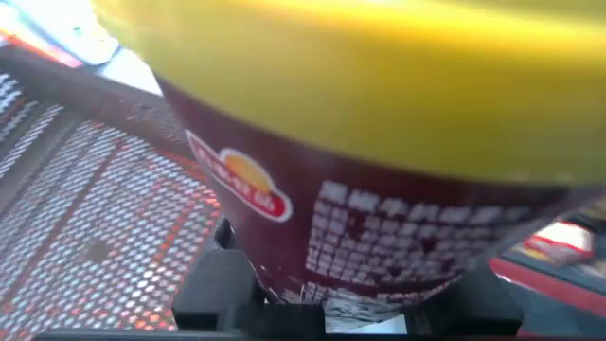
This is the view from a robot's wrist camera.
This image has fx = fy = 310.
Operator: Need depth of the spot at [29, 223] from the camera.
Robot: 0.356 m
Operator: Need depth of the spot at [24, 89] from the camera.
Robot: 0.386 m
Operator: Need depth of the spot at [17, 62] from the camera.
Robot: 0.355 m
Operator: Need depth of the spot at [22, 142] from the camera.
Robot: 0.388 m
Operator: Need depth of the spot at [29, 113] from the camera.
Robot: 0.398 m
